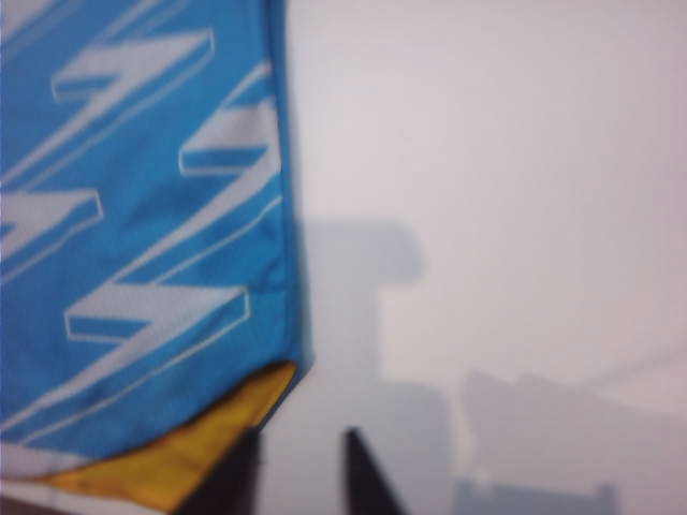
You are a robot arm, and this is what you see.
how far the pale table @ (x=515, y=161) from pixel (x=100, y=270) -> about 18.6 cm
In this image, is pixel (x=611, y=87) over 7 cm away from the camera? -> yes
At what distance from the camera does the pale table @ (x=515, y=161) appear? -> about 18.3 cm
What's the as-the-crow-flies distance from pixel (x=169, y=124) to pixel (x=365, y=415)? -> about 15.6 cm
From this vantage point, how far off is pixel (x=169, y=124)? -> about 22.6 cm
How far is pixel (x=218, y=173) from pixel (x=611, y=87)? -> about 16.0 cm
